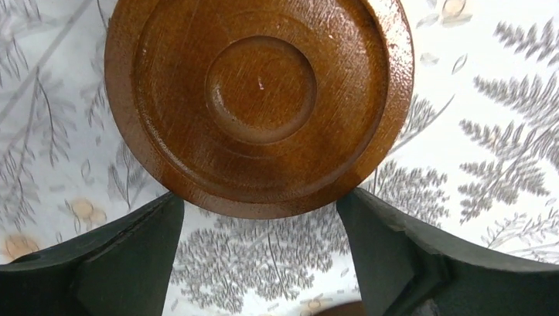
Prompt: Which object lies further away from the lens, pixel (352, 154) or pixel (230, 266)?
Response: Pixel (230, 266) is deeper.

Prompt: Which object lies further away from the lens, pixel (524, 185) or pixel (318, 93)?
Response: Pixel (524, 185) is deeper.

Prompt: Which object lies further away from the lens, pixel (344, 287) or pixel (159, 256)?
Response: Pixel (344, 287) is deeper.

Prompt: Please verify whether the lens is less than 7cm from pixel (478, 66).
Response: no

